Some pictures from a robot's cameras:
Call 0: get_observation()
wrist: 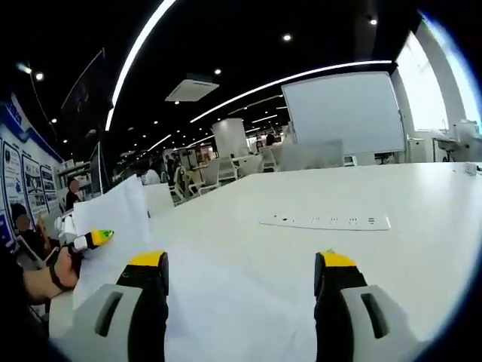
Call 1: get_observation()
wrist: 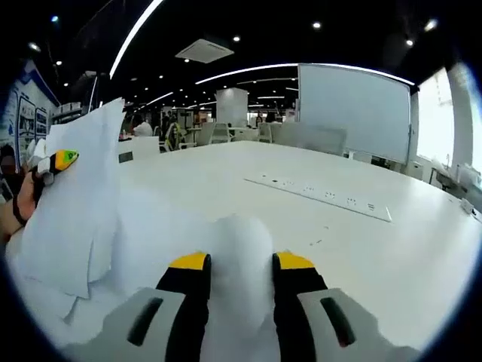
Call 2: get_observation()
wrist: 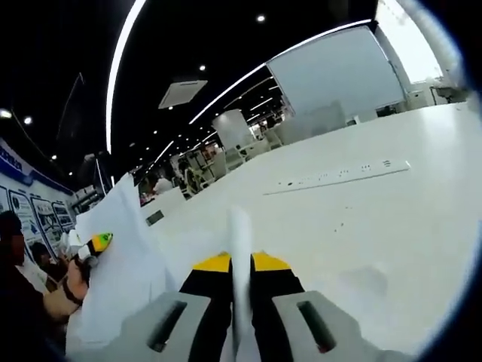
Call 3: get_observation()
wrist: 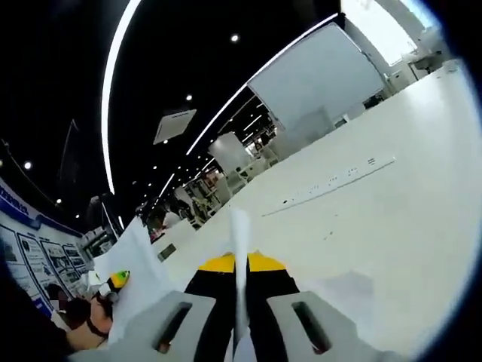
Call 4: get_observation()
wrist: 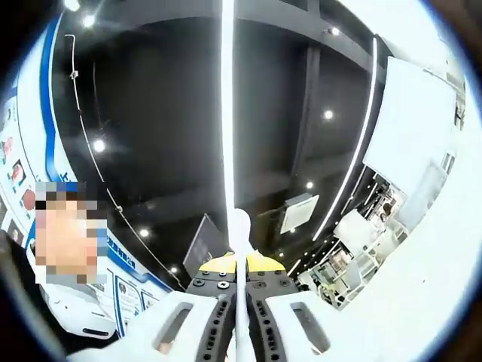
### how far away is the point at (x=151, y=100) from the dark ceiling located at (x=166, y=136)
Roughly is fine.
54 centimetres

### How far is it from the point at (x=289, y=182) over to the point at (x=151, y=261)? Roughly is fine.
351 centimetres

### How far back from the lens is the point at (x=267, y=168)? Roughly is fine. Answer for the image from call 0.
352 centimetres

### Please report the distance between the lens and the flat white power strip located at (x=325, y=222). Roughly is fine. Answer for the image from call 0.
29 centimetres

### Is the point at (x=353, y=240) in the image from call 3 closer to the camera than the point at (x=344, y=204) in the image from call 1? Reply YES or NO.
YES

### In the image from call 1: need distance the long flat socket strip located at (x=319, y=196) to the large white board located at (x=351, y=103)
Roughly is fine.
97 centimetres

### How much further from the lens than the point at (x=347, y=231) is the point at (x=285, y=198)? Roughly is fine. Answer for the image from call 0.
26 centimetres

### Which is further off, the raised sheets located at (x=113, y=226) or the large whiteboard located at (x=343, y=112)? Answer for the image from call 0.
The large whiteboard

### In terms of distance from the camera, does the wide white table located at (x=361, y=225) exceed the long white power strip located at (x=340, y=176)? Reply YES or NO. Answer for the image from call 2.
NO

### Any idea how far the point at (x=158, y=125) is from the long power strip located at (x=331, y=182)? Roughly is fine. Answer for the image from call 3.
334 centimetres

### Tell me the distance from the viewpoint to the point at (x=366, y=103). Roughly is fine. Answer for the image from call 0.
74 centimetres

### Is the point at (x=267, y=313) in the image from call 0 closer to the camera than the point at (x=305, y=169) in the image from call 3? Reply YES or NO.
YES

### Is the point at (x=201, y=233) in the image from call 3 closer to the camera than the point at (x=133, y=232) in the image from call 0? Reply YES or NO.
NO

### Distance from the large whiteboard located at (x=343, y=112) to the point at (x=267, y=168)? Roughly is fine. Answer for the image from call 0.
267 centimetres

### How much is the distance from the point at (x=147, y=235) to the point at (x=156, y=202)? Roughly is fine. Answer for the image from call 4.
80 centimetres

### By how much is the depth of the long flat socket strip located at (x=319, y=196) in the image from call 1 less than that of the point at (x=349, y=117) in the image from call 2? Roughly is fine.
55 centimetres

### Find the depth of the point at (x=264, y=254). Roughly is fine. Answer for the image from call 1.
11 centimetres

